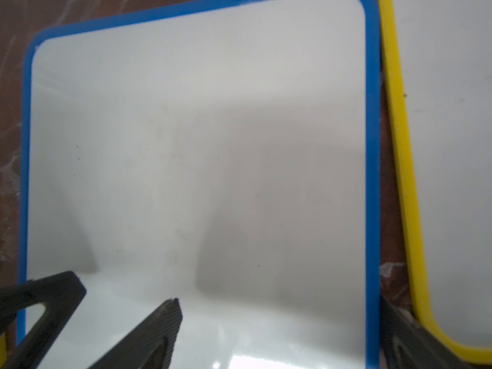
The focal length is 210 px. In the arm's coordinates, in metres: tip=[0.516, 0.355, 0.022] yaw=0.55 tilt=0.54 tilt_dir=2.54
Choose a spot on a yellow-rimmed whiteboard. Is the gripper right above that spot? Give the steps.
Yellow-rimmed whiteboard: pixel (486, 108)
Spot straight below the gripper: (282, 297)
Gap right in the image: about 0.087 m
Gap up in the image: about 0.083 m
Image right, in the arm's axes = (cos(yaw), sin(yaw)) = (cos(0.55), sin(0.55)) = (0.853, 0.523)
Image up, in the arm's axes = (-sin(yaw), cos(yaw)) = (-0.523, 0.853)
Move = gap right * image right + gap up * image up = 0.087 * (0.853, 0.523) + 0.083 * (-0.523, 0.853) = (0.031, 0.116) m
New position = tip + move = (0.516, 0.355) + (0.031, 0.116) = (0.547, 0.471) m
Length of the move = sqrt(0.031^2 + 0.116^2) = 0.120 m
Lined up (within 0.02 m)? 0.120 >= 0.02, so no
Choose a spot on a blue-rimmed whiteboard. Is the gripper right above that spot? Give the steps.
Blue-rimmed whiteboard: pixel (200, 191)
Spot straight below the gripper: (282, 297)
Gap right in the image: about -0.046 m
Gap up in the image: about 0.049 m
Image right, in the arm's axes = (cos(yaw), sin(yaw)) = (cos(0.55), sin(0.55)) = (0.853, 0.523)
Image up, in the arm's axes = (-sin(yaw), cos(yaw)) = (-0.523, 0.853)
Move = gap right * image right + gap up * image up = -0.046 * (0.853, 0.523) + 0.049 * (-0.523, 0.853) = (-0.065, 0.018) m
New position = tip + move = (0.516, 0.355) + (-0.065, 0.018) = (0.451, 0.373) m
Length of the move = sqrt((-0.065)^2 + 0.018^2) = 0.067 m
Lined up (within 0.02 m)? 0.067 >= 0.02, so no
